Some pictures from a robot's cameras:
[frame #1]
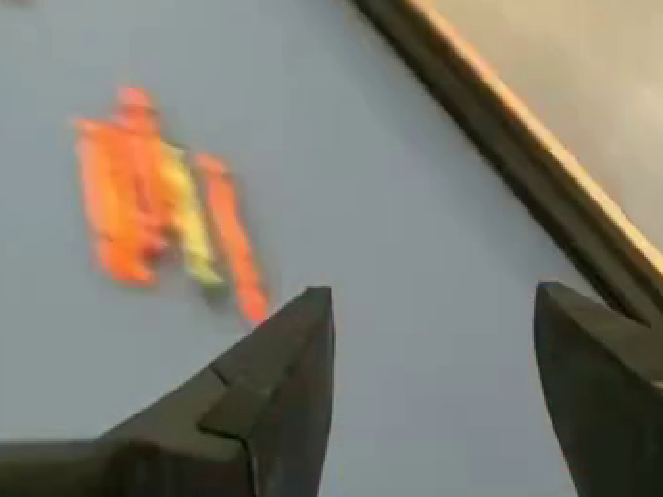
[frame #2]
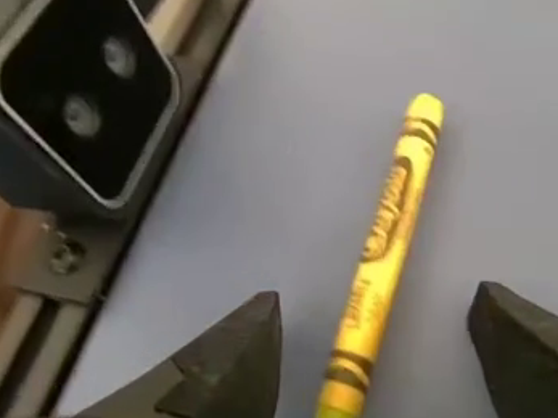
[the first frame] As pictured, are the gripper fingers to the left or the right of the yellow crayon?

Right.

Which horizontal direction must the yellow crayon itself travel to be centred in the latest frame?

Left.

